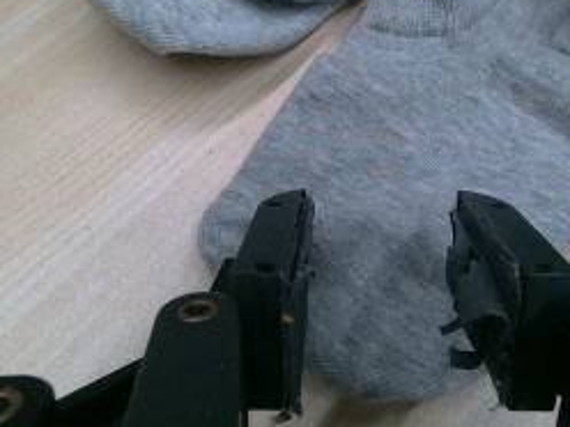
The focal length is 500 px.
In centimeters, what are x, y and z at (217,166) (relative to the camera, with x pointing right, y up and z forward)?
(-1.7, 1.2, 12.9)

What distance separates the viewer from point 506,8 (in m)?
0.143

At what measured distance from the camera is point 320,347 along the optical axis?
0.109m

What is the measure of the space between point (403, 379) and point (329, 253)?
0.107 ft

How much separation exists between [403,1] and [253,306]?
0.109 m

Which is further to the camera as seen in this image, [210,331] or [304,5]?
[304,5]

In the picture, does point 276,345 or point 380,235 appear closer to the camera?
point 276,345

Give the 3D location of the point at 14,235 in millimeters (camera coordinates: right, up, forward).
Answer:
(-62, -5, 122)

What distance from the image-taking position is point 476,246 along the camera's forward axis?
0.086 m

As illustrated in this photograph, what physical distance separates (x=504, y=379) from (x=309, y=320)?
0.159ft

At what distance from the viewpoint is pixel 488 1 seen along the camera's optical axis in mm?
142

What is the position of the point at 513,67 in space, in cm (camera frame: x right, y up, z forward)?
(6.5, 4.1, 13.4)

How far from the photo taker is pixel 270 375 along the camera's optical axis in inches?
2.83

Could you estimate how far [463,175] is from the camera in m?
0.126

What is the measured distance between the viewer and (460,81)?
5.41 inches

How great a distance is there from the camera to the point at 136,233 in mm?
122

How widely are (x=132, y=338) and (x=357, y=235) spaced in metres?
0.055

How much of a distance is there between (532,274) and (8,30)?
15.1 centimetres

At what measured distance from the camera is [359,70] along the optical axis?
5.21 inches

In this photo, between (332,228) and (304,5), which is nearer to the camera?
(332,228)

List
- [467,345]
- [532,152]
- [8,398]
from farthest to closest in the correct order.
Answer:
[532,152], [467,345], [8,398]

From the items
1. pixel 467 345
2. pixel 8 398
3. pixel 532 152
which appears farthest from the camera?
pixel 532 152

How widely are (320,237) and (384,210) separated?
18 millimetres
